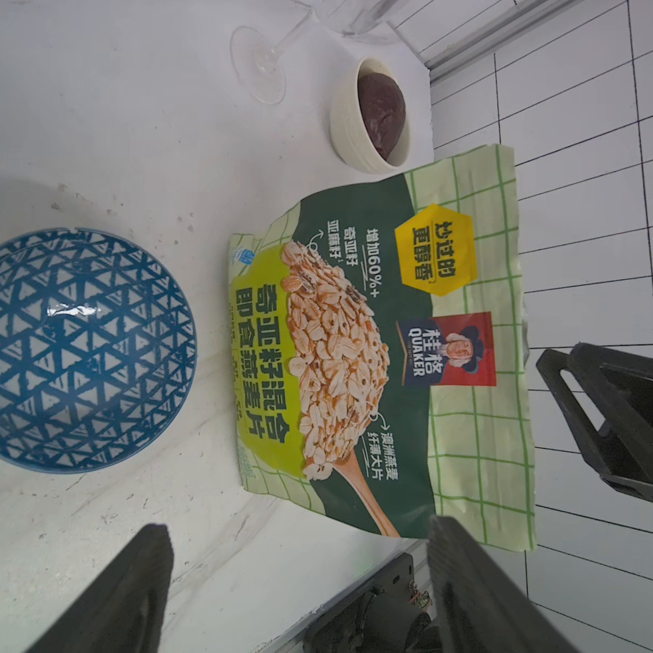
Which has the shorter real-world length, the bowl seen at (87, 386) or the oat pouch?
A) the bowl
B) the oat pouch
A)
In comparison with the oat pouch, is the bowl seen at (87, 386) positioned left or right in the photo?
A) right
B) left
B)
